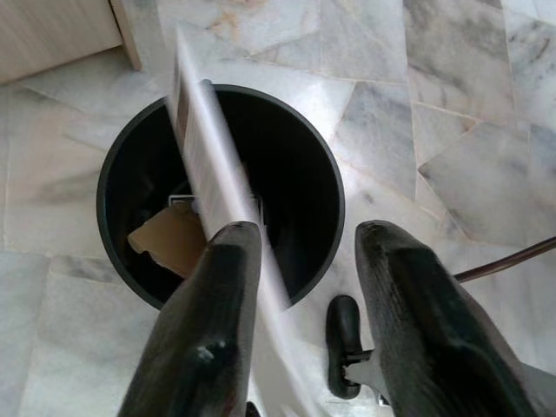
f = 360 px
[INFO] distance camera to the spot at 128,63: 68.7 cm.
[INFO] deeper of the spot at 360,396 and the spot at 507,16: The spot at 507,16.
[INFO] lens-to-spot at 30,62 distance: 56.9 cm.
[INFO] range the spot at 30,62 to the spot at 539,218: 112.8 cm.
